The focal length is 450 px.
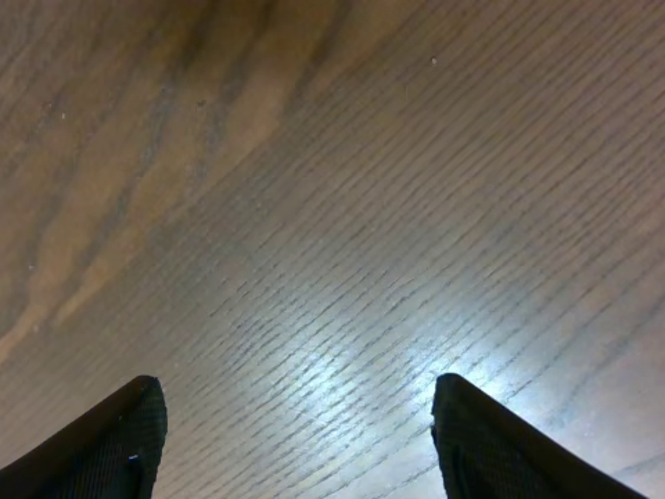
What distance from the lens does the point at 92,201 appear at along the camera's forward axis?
0.593 feet

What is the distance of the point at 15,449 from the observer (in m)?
0.218

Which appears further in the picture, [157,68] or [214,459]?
[214,459]

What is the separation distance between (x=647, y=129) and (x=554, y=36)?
1.90 inches

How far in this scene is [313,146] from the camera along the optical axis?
0.571 ft

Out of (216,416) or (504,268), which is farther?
(216,416)

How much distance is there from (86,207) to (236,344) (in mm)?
88

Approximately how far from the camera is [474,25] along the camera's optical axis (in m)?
0.162

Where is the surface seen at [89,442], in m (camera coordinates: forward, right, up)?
(0.067, -0.038, -0.030)

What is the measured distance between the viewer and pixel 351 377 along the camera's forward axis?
202 mm

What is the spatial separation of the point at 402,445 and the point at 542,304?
0.089 m

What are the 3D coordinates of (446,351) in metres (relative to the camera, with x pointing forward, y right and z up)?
(0.198, 0.048, -0.044)

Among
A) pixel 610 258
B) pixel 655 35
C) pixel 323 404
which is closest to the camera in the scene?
pixel 655 35

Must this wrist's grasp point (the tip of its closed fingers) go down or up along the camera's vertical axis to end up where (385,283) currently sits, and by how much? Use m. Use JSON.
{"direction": "up", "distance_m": 0.020}

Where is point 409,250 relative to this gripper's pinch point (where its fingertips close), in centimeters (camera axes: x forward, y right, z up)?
(9.1, 4.0, 3.4)

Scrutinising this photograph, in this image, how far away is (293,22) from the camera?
16.1 cm

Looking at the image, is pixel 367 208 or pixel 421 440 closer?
pixel 367 208

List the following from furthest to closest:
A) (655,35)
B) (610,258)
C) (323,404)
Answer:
(323,404) > (610,258) > (655,35)

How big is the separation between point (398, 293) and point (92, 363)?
5.74 inches

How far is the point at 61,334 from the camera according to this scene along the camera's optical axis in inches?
7.82

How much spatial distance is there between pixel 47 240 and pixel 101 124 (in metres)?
0.058

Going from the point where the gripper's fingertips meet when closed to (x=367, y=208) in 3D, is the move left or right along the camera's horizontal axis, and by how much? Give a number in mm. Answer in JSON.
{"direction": "right", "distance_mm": 23}

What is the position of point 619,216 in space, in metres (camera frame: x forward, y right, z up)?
(0.181, 0.109, 0.012)

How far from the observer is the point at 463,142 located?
17.3 cm

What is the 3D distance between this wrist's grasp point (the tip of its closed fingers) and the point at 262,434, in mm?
131

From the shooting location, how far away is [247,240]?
0.606 feet
